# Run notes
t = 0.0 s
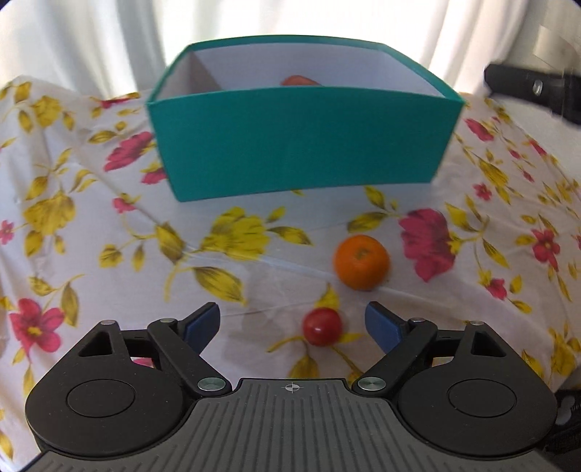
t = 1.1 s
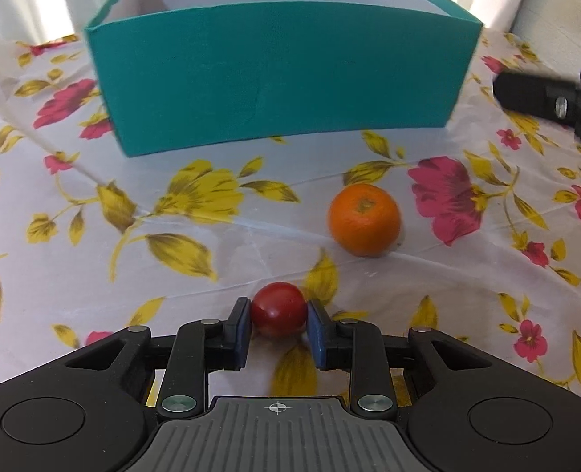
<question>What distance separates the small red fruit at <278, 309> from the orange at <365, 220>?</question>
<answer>6.7 cm</answer>
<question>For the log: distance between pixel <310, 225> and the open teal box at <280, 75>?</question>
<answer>10.0 cm</answer>
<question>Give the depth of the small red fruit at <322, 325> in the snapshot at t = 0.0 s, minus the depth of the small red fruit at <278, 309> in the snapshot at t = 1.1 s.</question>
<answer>2.8 cm</answer>
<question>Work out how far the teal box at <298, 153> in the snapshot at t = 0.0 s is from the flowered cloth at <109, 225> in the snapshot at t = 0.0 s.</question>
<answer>19.3 cm</answer>
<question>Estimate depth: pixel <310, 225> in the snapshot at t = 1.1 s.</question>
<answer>20.4 cm</answer>
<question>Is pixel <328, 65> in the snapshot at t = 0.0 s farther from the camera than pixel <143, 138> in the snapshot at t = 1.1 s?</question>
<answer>yes</answer>
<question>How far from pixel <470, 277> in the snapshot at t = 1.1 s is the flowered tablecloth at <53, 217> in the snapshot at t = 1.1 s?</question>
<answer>28.4 cm</answer>
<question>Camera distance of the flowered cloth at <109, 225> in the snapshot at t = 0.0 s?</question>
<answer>22.2 cm</answer>
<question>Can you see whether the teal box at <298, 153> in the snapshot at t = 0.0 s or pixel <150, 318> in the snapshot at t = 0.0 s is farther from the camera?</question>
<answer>the teal box at <298, 153> in the snapshot at t = 0.0 s</answer>
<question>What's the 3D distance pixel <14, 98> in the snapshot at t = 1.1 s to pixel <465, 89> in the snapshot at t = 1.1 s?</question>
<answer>51.9 cm</answer>
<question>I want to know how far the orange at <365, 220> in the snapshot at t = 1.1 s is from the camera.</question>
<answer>17.1 cm</answer>
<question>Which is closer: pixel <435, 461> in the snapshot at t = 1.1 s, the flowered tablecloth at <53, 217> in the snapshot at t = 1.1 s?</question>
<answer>pixel <435, 461> in the snapshot at t = 1.1 s</answer>
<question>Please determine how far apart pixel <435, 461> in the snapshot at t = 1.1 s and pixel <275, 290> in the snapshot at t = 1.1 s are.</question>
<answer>10.5 cm</answer>
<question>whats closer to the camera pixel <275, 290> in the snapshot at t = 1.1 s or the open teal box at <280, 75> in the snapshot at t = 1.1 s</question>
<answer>pixel <275, 290> in the snapshot at t = 1.1 s</answer>
